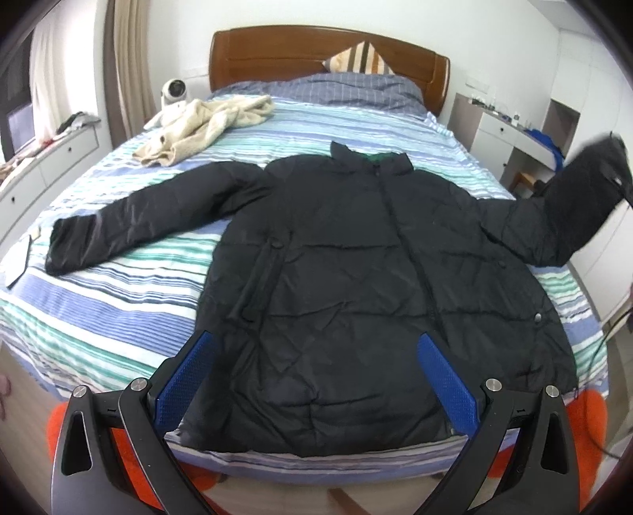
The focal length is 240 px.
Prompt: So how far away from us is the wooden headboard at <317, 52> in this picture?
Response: About 122.9 cm from the camera.

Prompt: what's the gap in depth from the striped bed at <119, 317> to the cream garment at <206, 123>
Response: By about 42.7 cm.

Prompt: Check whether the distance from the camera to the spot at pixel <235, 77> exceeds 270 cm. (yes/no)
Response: No

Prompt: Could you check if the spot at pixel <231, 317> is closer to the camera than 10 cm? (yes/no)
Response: No

